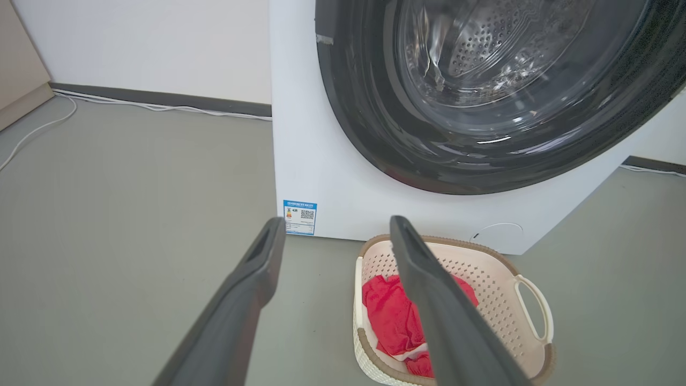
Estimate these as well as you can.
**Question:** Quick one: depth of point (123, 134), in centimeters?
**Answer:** 82.6cm

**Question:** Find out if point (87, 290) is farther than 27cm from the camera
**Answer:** yep

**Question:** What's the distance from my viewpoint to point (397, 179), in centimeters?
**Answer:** 50.7cm

